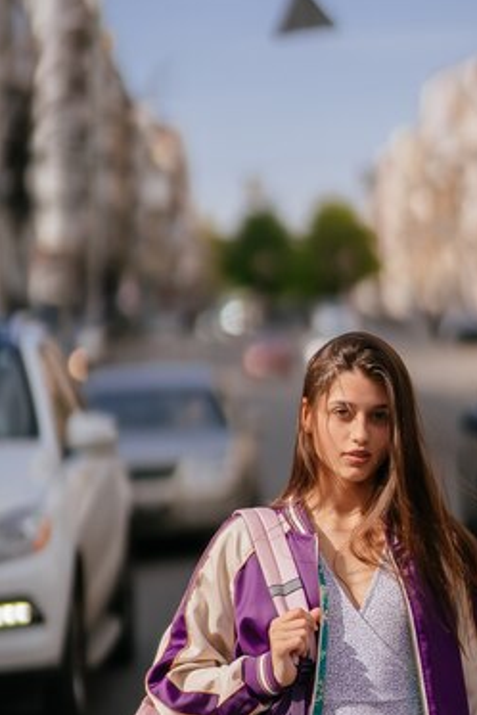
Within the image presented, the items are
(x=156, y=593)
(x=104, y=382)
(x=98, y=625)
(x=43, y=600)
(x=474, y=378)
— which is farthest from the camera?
(x=474, y=378)

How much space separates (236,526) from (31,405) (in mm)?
6738

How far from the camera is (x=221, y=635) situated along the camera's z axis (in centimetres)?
358

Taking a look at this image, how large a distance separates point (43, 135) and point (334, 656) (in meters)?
75.1

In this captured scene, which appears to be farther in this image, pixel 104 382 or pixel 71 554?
pixel 104 382

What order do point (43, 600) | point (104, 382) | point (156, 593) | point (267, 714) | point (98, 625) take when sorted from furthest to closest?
point (104, 382) → point (156, 593) → point (98, 625) → point (43, 600) → point (267, 714)

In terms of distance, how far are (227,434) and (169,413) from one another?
0.78 meters

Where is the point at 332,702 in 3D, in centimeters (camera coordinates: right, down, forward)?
(15, 54, 344)

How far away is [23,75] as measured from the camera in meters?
62.4

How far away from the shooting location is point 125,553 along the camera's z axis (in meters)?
11.9

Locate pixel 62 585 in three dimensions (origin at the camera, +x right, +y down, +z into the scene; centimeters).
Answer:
(-72, 93, 910)

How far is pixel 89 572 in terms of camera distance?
9978mm

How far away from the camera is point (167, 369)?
20.9 m

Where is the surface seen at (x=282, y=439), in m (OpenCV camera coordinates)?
(0.71, 1.32, 35.69)

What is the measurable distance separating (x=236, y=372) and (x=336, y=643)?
234ft

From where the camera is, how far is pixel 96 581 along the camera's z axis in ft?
33.9

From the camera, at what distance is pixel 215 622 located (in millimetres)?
3571

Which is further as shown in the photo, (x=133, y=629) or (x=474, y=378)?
(x=474, y=378)

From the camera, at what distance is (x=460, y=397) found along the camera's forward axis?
4973cm

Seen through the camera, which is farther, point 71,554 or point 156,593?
point 156,593

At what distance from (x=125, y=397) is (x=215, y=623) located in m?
16.2

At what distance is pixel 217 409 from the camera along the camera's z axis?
63.5 ft

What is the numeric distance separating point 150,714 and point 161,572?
1320cm
